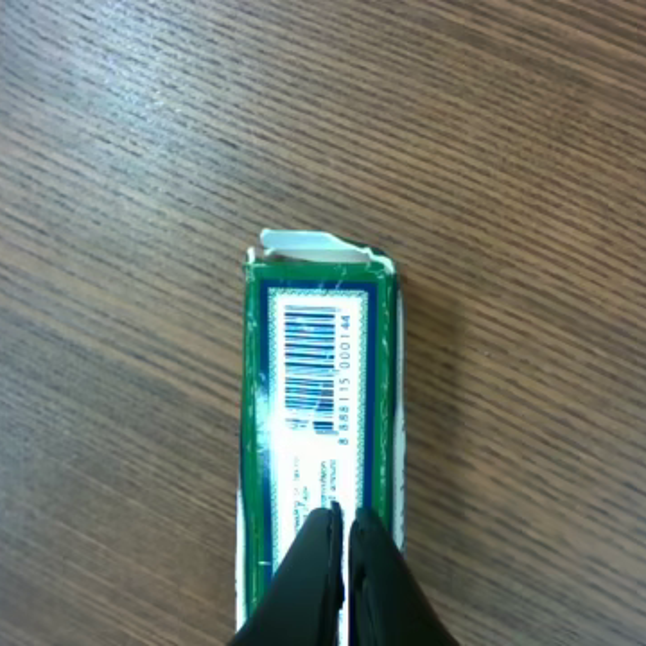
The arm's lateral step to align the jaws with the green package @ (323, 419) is 0.4 centimeters to the left.
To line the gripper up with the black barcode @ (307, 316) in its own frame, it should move 0.6 centimeters to the left and 2.9 centimeters up.
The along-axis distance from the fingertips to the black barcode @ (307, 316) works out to 2.3 centimeters.
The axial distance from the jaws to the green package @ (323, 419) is 1.7 centimeters.
